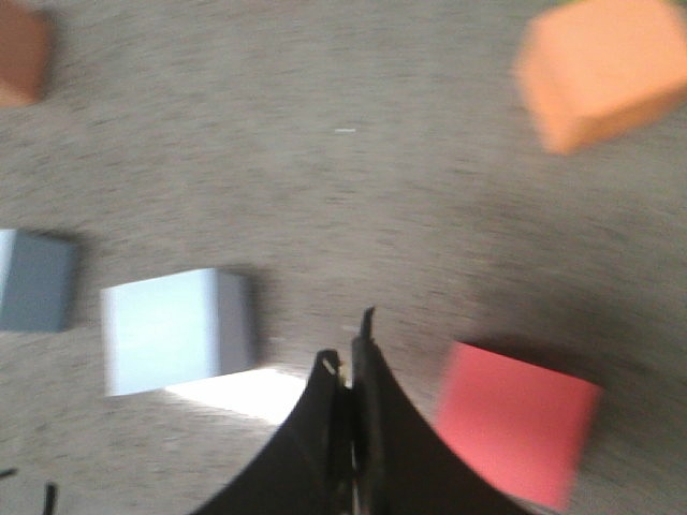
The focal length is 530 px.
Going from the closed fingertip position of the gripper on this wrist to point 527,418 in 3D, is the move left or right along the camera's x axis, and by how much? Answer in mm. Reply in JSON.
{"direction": "right", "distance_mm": 85}

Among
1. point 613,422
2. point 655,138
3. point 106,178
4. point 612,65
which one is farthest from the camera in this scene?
point 106,178

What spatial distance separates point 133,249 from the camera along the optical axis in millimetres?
364

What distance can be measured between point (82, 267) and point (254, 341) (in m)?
0.135

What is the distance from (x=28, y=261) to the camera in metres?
0.335

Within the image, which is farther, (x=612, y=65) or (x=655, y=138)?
(x=655, y=138)

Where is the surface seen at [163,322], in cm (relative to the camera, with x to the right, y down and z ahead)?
(-9.6, 4.2, 28.8)

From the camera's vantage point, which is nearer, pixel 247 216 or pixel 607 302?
pixel 607 302

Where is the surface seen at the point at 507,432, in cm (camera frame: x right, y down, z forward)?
(7.9, 8.8, 25.1)

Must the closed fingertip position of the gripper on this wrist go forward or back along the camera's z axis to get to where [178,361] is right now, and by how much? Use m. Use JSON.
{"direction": "forward", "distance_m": 0.166}

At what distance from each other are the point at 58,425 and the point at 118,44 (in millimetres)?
271

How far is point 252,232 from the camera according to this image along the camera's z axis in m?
0.352

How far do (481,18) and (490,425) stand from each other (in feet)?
0.840

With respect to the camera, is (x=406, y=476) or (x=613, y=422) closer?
(x=406, y=476)

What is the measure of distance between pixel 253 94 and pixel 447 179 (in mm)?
147

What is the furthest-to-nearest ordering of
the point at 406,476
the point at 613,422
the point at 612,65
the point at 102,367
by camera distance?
the point at 102,367
the point at 613,422
the point at 612,65
the point at 406,476

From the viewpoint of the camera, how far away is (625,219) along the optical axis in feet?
1.038

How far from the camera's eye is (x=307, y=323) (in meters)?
0.335

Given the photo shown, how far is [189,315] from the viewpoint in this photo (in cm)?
28.6

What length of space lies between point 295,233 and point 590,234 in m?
0.181

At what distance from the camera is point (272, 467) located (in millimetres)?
72

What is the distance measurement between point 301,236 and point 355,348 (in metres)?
0.234

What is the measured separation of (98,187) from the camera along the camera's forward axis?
1.235 feet

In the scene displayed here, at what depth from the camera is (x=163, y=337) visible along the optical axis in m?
0.286

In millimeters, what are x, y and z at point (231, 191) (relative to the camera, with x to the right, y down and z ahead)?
(-74, -36, 360)

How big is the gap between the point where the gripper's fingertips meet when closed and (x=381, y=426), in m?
0.035

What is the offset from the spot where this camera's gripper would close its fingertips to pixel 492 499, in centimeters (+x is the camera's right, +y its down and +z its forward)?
(1.5, -0.2, -5.3)
